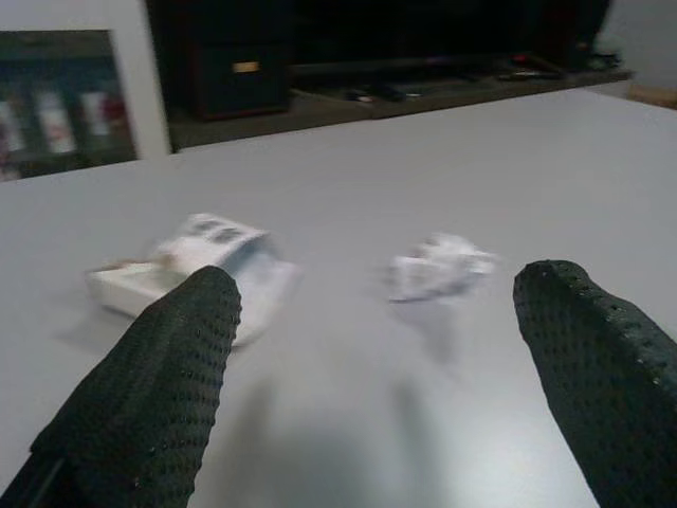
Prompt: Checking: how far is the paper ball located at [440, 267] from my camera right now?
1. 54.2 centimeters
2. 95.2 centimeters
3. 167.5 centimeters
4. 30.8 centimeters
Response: 4

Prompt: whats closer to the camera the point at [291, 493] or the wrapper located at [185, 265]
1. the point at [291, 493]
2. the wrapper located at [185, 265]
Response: 1

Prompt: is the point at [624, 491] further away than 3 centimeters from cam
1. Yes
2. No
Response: 1

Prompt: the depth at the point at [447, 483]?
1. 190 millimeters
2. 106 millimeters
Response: 1

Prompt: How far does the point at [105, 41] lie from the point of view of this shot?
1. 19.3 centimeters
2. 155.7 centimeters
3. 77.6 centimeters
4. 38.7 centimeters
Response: 3

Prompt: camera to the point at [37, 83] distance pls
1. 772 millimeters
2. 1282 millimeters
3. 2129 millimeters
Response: 1

